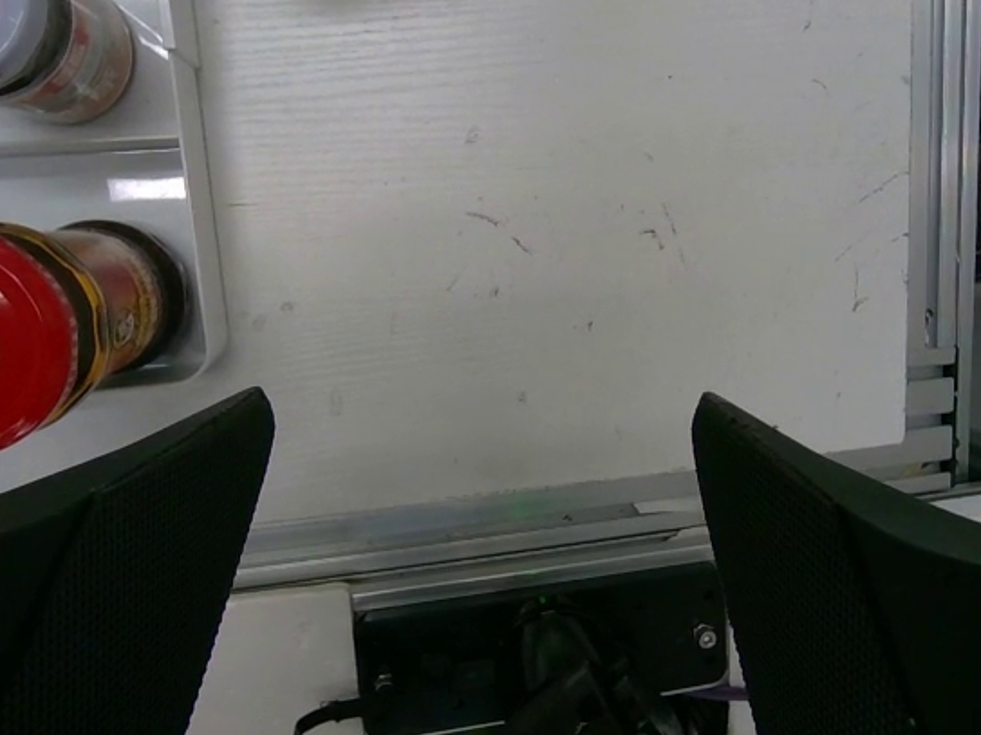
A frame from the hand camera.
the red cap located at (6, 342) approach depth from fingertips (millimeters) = 35
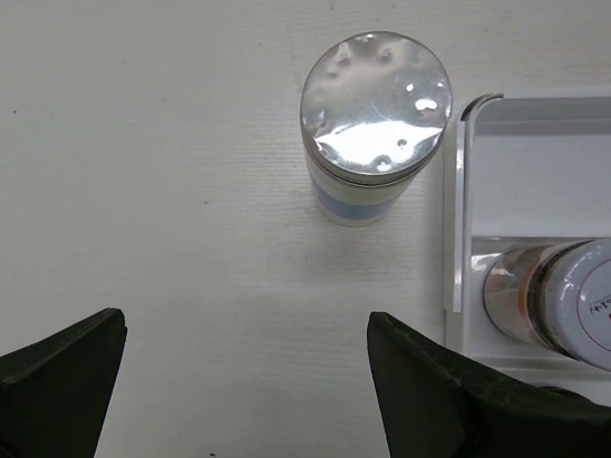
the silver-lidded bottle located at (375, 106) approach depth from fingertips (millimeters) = 71
